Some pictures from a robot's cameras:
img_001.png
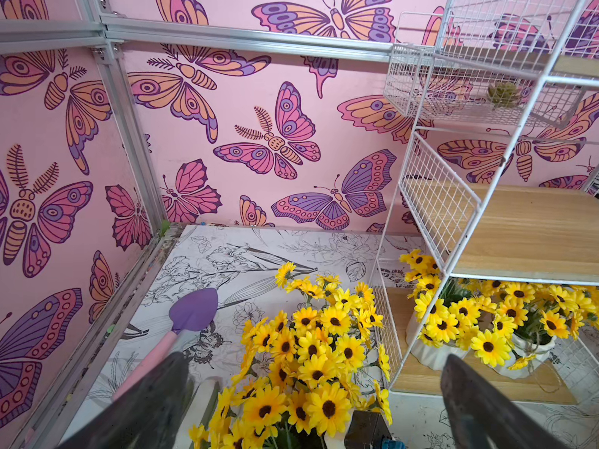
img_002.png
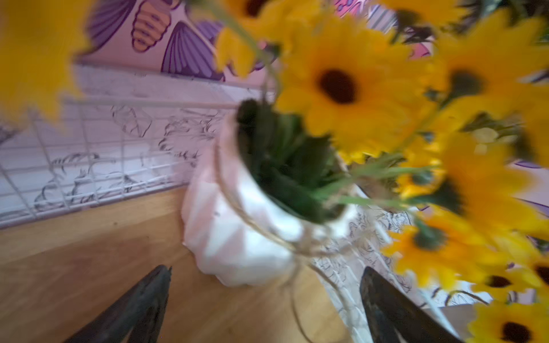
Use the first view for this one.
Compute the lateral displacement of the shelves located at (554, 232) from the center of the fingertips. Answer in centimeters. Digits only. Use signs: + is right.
29.2

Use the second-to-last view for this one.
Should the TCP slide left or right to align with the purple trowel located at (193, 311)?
left

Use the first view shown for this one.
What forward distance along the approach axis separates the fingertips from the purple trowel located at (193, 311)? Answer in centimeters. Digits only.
28.5

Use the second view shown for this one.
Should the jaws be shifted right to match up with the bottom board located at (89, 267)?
No.

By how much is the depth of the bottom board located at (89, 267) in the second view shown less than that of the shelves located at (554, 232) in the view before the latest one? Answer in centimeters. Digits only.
21.0

